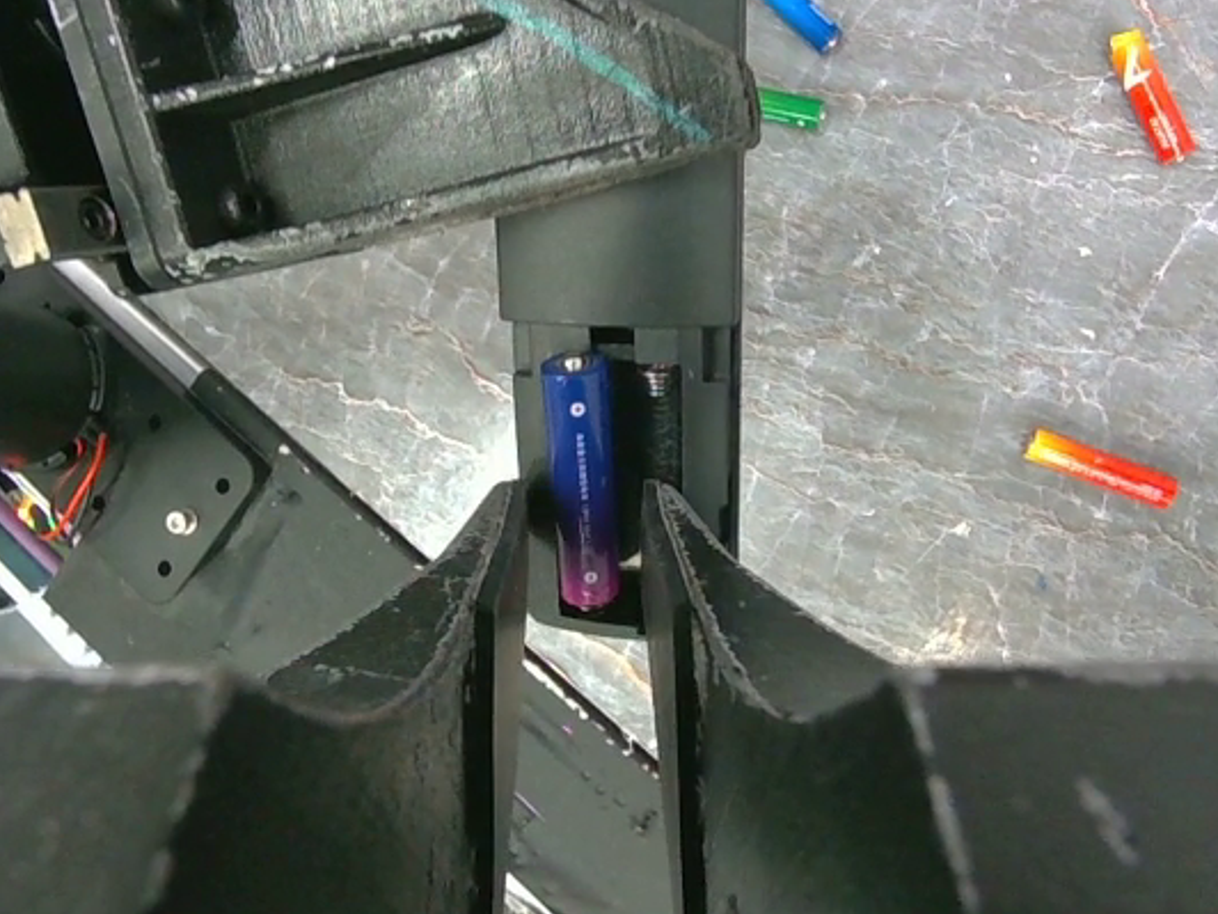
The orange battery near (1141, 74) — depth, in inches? About 10.8 in from the camera.
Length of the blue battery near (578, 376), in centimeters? 4.3 cm end to end.
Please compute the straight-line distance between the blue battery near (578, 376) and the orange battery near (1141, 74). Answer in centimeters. roughly 24.1 cm
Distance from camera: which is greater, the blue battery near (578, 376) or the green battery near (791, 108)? The green battery, by depth.
